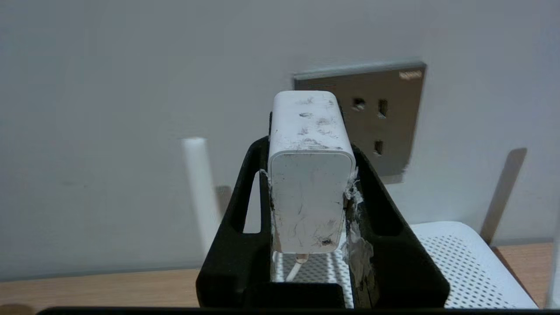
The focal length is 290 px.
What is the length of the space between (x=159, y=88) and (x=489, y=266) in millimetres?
292

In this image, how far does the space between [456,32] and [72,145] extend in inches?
11.24

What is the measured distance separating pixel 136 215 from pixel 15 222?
0.341ft

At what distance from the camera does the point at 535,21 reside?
19.0cm

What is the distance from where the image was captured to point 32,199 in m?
0.237

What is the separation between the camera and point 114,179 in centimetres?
23.2

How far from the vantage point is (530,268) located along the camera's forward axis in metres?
0.272

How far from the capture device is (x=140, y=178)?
0.233 metres

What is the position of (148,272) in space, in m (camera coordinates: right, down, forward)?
(-0.131, 0.110, 0.283)

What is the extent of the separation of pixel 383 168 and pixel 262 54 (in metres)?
0.130

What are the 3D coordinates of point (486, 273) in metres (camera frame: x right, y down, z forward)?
(0.167, 0.091, 0.231)

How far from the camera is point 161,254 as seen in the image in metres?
0.275

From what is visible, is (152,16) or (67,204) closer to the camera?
(152,16)

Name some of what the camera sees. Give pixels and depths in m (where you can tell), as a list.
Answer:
- adapter (310,183)
- socket (376,118): 0.207 m

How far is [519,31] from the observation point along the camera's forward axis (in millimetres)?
192

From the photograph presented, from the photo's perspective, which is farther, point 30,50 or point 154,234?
point 154,234

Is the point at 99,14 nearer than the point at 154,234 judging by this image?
Yes

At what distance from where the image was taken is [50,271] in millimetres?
277
